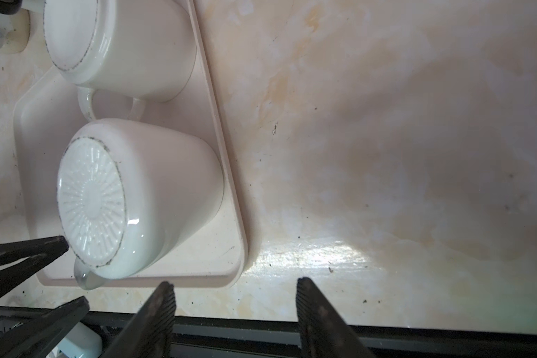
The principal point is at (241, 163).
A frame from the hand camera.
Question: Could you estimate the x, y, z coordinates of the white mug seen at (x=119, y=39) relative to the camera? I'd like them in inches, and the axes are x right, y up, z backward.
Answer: (-2.8, 2.7, -5.8)

